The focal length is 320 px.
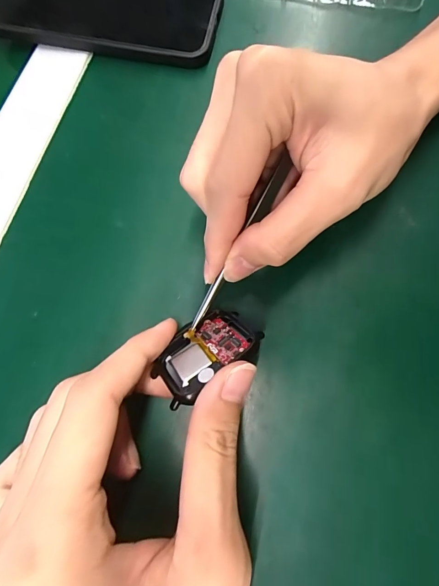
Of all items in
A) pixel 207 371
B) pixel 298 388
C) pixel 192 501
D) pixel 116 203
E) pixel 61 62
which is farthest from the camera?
pixel 61 62

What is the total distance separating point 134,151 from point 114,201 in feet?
0.114

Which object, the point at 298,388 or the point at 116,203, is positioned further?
the point at 116,203

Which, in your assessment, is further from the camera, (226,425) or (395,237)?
(395,237)

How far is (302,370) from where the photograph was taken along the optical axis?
170 mm

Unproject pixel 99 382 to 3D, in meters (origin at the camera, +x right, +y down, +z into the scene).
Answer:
(-0.044, 0.032, 0.132)

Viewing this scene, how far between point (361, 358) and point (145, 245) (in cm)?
13.4

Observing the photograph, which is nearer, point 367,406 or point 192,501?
point 192,501

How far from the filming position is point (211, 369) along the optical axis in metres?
0.147

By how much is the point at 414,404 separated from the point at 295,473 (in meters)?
0.068

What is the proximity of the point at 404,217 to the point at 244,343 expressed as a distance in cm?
11.9

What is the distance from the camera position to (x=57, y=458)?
117mm

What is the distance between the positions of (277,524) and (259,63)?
19.2 centimetres

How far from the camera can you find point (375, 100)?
116mm

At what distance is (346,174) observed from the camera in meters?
0.122

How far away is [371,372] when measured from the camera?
168 millimetres

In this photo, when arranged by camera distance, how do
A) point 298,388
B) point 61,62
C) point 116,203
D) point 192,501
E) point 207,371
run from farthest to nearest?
point 61,62, point 116,203, point 298,388, point 207,371, point 192,501

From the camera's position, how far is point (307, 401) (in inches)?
6.55

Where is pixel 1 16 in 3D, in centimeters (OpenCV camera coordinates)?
(-14.7, -18.8, 20.9)

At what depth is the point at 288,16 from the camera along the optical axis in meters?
0.210

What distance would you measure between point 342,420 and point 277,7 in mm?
282

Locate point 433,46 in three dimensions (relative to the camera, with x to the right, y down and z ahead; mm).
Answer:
(107, -123, 135)

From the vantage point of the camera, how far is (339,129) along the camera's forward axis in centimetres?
12.1
